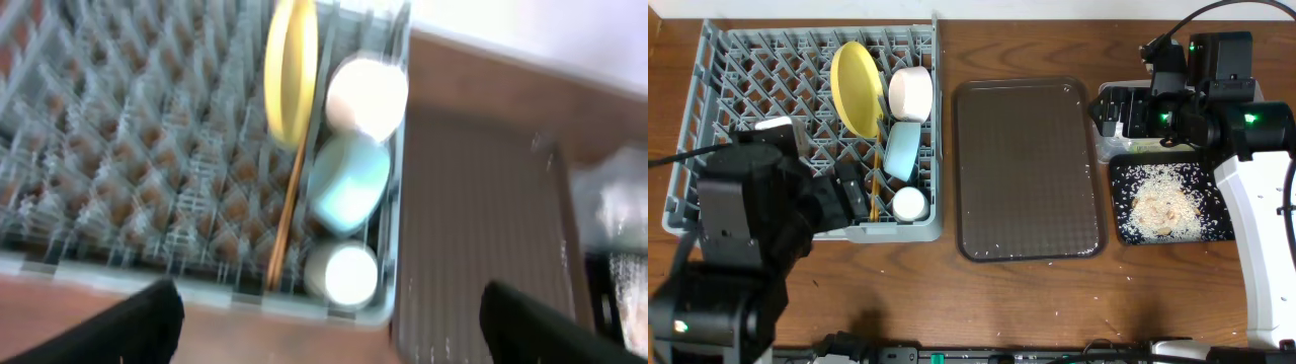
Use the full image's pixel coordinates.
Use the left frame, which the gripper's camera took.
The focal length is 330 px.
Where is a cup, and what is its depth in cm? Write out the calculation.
Location: (343, 273)
Endpoints: (340, 241), (340, 306)
Apparent size = 306 − 241 = 65 px
Physical size ≈ 6.7 cm
Depth = focal length × physical size / apparent size = 330 × 6.7 / 65 = 34.0 cm
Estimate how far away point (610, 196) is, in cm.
52.3
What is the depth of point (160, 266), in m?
0.39
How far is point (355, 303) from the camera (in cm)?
33.8
